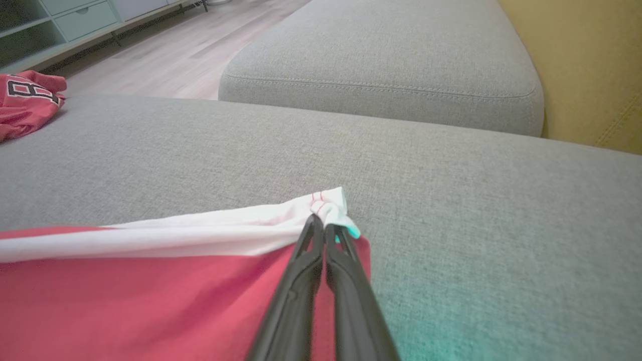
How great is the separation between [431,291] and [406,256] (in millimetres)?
20

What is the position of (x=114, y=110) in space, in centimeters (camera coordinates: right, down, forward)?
(-26.0, -11.4, 30.2)

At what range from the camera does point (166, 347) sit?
0.095 metres

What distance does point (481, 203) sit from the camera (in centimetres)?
14.7

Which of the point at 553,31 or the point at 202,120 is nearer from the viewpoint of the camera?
the point at 202,120

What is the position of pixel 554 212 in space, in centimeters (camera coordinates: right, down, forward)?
(13.6, 0.7, 14.0)

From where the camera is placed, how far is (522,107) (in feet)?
1.086

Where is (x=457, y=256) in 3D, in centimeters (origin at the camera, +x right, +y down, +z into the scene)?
(6.9, 2.8, 12.4)

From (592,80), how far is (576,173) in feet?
0.778

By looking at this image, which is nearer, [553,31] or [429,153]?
[429,153]

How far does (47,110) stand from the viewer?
298 mm

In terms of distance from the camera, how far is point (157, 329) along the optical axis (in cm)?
9.9

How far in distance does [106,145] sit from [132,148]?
37 mm

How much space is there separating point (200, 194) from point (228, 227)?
2.23 inches

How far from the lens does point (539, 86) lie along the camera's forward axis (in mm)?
347

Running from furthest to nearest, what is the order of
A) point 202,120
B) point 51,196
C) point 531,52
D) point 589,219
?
point 531,52, point 202,120, point 51,196, point 589,219

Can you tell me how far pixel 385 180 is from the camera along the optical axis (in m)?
0.167

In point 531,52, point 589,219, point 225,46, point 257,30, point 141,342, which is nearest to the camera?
point 141,342

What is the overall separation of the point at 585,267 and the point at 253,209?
176 mm

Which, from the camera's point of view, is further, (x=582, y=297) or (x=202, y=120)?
(x=202, y=120)

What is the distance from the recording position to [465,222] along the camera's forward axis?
0.138 meters

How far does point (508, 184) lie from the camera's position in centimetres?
15.9

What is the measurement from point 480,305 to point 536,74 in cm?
42.9
